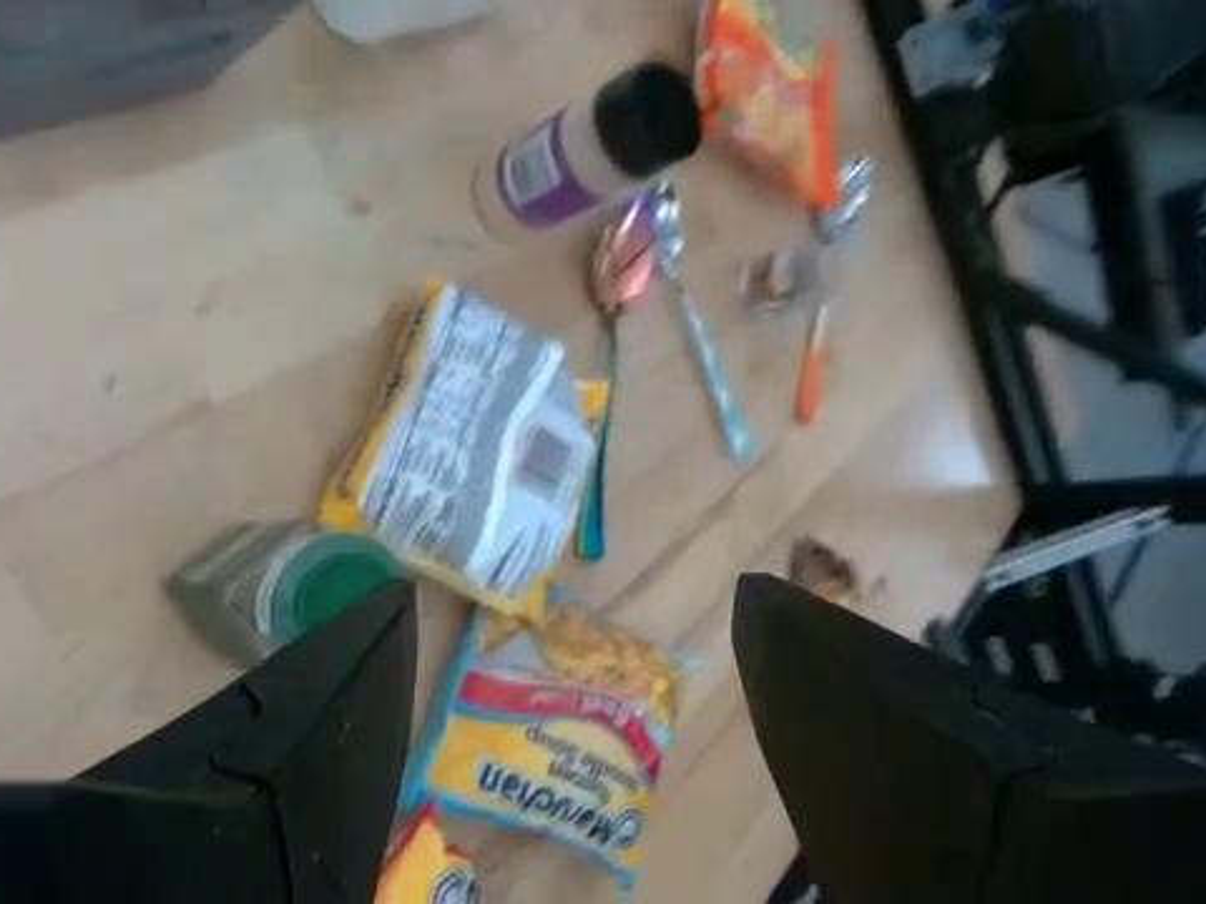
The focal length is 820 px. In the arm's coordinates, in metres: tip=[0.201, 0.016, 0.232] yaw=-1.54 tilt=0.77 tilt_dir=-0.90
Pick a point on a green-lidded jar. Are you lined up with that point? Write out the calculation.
Green-lidded jar: at (287, 583)
Going straight down, the gripper lands at: (121, 557)
Gap right in the picture ≈ 0.020 m
Gap up in the picture ≈ -0.006 m
Picture right, in the arm's axes = (cos(yaw), sin(yaw)) = (cos(-1.54), sin(-1.54)) = (0.031, -1.000)
Picture up, in the arm's axes = (-sin(yaw), cos(yaw)) = (1.000, 0.031)
Move = gap right × picture right + gap up × picture up = 0.020 × (0.031, -1.000) + (-0.006) × (1.000, 0.031) = (-0.005, -0.020) m
Goal = tip + move = (0.201, 0.016) + (-0.005, -0.020) = (0.196, -0.004) m
Length of the move = √((-0.005)² + (-0.020)²) = 0.021 m
Lined up (within 0.02 m)? 0.021 ≥ 0.02, so no
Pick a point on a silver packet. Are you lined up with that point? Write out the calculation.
Silver packet: at (466, 453)
Going straight down, the gripper lands at: (121, 557)
Gap right in the picture ≈ 0.125 m
Gap up in the picture ≈ 0.042 m
Picture right, in the arm's axes = (cos(yaw), sin(yaw)) = (cos(-1.54), sin(-1.54)) = (0.031, -1.000)
Picture up, in the arm's axes = (-sin(yaw), cos(yaw)) = (1.000, 0.031)
Move = gap right × picture right + gap up × picture up = 0.125 × (0.031, -1.000) + 0.042 × (1.000, 0.031) = (0.046, -0.124) m
Goal = tip + move = (0.201, 0.016) + (0.046, -0.124) = (0.247, -0.108) m
Length of the move = √(0.046² + (-0.124)²) = 0.132 m
Lined up (within 0.02 m)? 0.132 ≥ 0.02, so no
